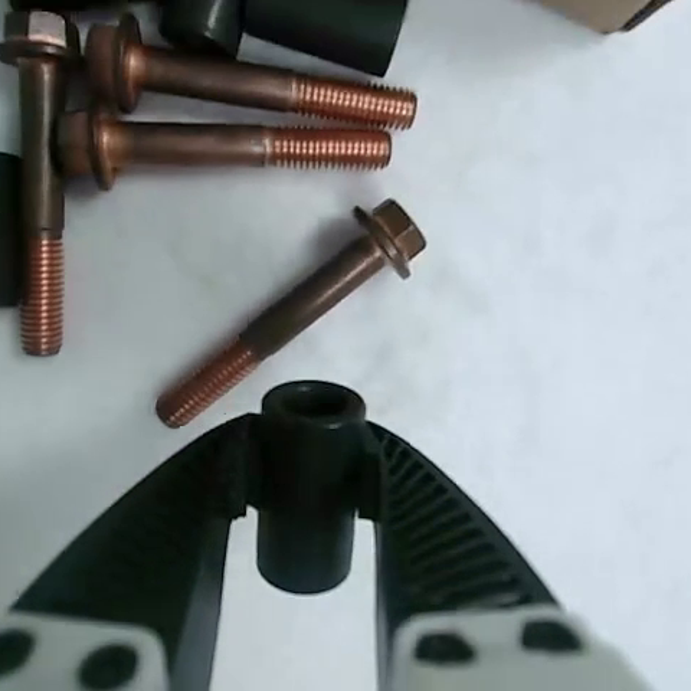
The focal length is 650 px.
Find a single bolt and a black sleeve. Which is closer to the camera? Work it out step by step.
Single bolt: at (291, 308), depth ≈ 15.9 cm
Black sleeve: at (307, 526), depth ≈ 12.3 cm
Depths: 12.3 < 15.9
Closer to the camera: black sleeve
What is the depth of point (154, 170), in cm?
16.5
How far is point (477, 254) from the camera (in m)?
0.17
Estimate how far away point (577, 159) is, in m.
0.17
